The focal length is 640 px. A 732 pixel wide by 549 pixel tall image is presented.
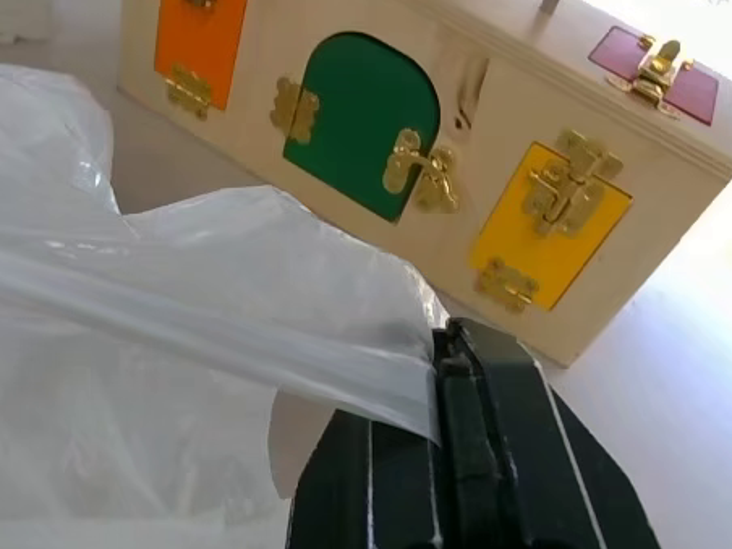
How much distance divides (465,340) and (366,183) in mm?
242

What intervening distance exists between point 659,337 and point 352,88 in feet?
0.717

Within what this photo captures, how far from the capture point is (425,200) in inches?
11.99

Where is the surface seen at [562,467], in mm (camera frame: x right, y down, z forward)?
(19, 19, 62)

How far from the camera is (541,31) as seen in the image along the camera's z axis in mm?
263

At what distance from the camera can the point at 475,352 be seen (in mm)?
75

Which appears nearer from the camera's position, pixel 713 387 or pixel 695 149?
pixel 695 149

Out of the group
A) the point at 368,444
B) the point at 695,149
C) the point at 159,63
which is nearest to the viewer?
the point at 368,444

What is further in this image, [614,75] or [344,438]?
[614,75]

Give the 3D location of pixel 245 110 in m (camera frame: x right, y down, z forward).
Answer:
(-0.061, -0.083, 0.326)

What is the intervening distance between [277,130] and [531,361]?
10.58 inches

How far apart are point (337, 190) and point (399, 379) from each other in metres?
0.259

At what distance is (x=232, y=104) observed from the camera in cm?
32.7

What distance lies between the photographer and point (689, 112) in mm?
255

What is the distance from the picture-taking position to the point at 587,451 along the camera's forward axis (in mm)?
64

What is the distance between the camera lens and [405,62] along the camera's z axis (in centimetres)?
27.5

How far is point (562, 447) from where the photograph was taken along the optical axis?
0.209 feet

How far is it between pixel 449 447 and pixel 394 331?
0.021 metres

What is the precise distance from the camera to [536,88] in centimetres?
25.7

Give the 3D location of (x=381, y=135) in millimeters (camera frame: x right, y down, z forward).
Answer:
(7, -64, 299)

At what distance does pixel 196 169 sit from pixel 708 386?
11.67 inches

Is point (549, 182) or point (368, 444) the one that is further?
point (549, 182)

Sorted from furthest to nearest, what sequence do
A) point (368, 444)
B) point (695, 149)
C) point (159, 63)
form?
1. point (159, 63)
2. point (695, 149)
3. point (368, 444)
